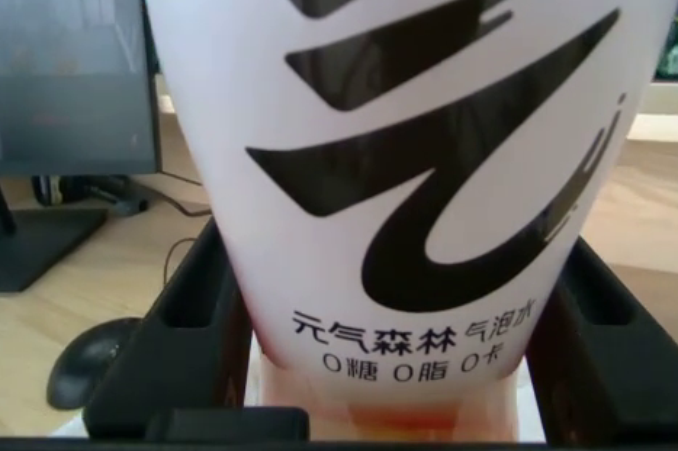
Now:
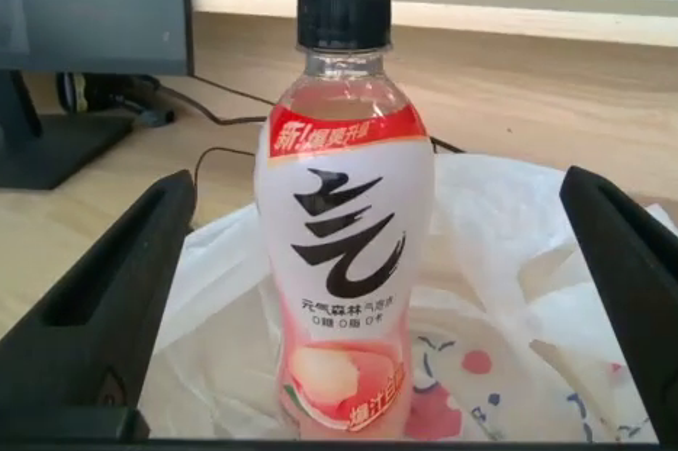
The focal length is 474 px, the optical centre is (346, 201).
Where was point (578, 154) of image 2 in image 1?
hidden
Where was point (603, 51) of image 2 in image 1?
hidden
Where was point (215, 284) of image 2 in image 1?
hidden
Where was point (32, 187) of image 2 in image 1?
[2, 290]
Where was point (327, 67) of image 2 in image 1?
moved
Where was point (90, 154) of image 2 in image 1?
[63, 250]
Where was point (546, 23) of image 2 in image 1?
hidden
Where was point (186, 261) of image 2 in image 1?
hidden
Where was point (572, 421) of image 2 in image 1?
out of view
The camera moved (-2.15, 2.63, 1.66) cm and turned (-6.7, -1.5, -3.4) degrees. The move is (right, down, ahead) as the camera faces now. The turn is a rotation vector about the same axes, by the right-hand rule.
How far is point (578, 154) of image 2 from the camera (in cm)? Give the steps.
In image 1: hidden, so can't triangulate
Depth ~ 44.7 cm
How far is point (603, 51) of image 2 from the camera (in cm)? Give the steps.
In image 1: hidden, so can't triangulate
Depth ~ 39.6 cm
